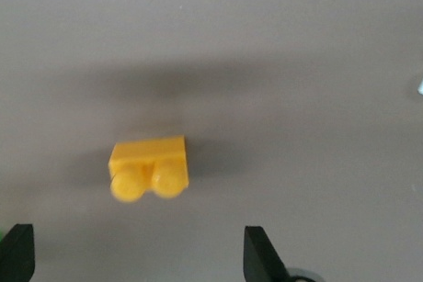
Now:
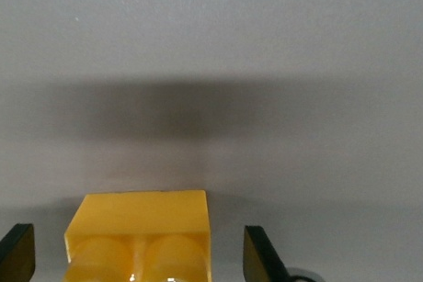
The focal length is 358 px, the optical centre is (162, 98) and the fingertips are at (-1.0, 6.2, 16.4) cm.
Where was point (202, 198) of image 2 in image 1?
[182, 140]
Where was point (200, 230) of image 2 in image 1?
[180, 154]
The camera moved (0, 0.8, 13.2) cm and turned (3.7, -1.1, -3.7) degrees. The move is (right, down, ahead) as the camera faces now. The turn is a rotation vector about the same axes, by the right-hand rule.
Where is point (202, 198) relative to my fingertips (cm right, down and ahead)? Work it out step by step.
In image 1: (182, 140)
Lens distortion: small
With the camera's turn undone = (182, 140) rotated by (-3.7, 1.1, 3.7) degrees = (186, 165)
Shift in y = 165 − 198 = -33 px
Pixels from centre = 165 − 98 = 67 px
Depth = (focal length × move down − pixels from centre × move ahead) ÷ shift = (358 × 0.8 − 67 × 13.2) ÷ (-33) = (286.4 − 884.4) ÷ (-33) = -598 ÷ (-33) = 18.1 cm
Right of the camera = (x − centre x) × depth ÷ focal length = (202 − 162) × 18.1 ÷ 358 = 2.0 cm
Down from the camera = (y − centre y) × depth ÷ focal length = (198 − 98) × 18.1 ÷ 358 = 5.1 cm
From the fingertips = (right, down, depth) − fingertips = (2.0, 5.1, 18.1) − (-1.0, 6.2, 16.4) = (3.0, -1.1, 1.7) cm
Is that point where the fingertips would close? no
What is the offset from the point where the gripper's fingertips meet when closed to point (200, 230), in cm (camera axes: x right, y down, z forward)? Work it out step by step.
In image 1: (180, 154)
Lens distortion: small
With the camera's turn undone = (180, 154) rotated by (-3.7, 1.1, 3.7) degrees = (183, 179)
Shift in y = 179 − 230 = -51 px
Pixels from centre = 179 − 98 = 81 px
Depth = (focal length × move down − pixels from centre × move ahead) ÷ shift = (358 × 0.8 − 81 × 13.2) ÷ (-51) = (286.4 − 1069.2) ÷ (-51) = -782.8 ÷ (-51) = 15.3 cm
Right of the camera = (x − centre x) × depth ÷ focal length = (200 − 162) × 15.3 ÷ 358 = 1.6 cm
Down from the camera = (y − centre y) × depth ÷ focal length = (230 − 98) × 15.3 ÷ 358 = 5.6 cm
From the fingertips = (right, down, depth) − fingertips = (1.6, 5.6, 15.3) − (-1.0, 6.2, 16.4) = (2.6, -0.6, -1.1) cm
Is that point where the fingertips would close? maybe
